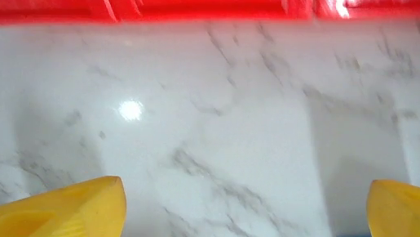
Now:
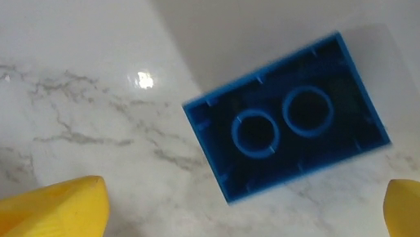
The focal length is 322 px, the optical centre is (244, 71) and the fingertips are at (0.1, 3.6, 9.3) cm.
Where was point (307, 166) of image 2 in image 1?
out of view
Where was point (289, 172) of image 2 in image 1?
out of view
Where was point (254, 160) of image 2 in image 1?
out of view
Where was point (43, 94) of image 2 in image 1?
[222, 194]
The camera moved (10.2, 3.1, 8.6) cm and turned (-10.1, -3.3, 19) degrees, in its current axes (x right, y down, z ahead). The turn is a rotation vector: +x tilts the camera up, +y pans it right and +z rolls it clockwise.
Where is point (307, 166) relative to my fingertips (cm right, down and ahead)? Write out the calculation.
Match in image 1: out of view, so can't triangulate
Depth: about 8.7 cm
Right of the camera = (x - centre x) * depth / focal length = (307 - 244) * 8.7 / 322 = 1.7 cm
Down from the camera = (y - centre y) * depth / focal length = (166 - 71) * 8.7 / 322 = 2.6 cm
From the fingertips = (right, down, depth) - fingertips = (1.7, 2.6, 8.7) - (0.1, 3.6, 9.3) = (1.6, -1.0, -0.6) cm
Would closing now pinch that exact spot? maybe
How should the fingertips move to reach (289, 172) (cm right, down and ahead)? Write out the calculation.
Match in image 1: out of view, so can't triangulate
Depth: about 8.9 cm
Right of the camera = (x - centre x) * depth / focal length = (289 - 244) * 8.9 / 322 = 1.2 cm
Down from the camera = (y - centre y) * depth / focal length = (172 - 71) * 8.9 / 322 = 2.8 cm
From the fingertips = (right, down, depth) - fingertips = (1.2, 2.8, 8.9) - (0.1, 3.6, 9.3) = (1.1, -0.8, -0.4) cm
Would closing now pinch that exact spot? yes
